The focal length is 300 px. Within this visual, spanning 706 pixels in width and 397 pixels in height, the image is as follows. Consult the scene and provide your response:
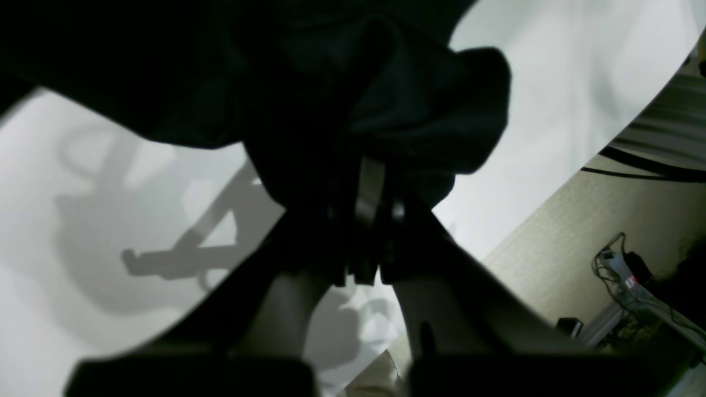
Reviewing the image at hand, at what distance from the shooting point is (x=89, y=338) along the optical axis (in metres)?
0.178

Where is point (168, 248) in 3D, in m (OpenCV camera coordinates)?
(-0.107, 0.027, 0.168)

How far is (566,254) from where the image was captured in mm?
1385

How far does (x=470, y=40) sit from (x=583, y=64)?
0.078 metres

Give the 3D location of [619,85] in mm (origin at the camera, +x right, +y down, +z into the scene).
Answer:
(166, -74, 188)

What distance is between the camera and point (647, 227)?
1.434 metres

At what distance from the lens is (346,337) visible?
21.7cm

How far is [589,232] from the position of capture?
1363mm

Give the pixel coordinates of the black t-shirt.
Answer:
[342, 82]

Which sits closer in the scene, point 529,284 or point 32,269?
point 32,269

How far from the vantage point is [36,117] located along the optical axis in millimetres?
133

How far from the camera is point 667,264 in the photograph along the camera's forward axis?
1.577 metres

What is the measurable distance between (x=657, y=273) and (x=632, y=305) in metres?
0.210

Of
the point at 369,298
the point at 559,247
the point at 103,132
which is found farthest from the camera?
the point at 559,247

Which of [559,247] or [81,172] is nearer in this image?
[81,172]

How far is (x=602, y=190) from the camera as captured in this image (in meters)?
1.286

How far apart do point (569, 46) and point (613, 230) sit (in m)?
1.638

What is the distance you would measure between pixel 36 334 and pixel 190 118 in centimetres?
16.1
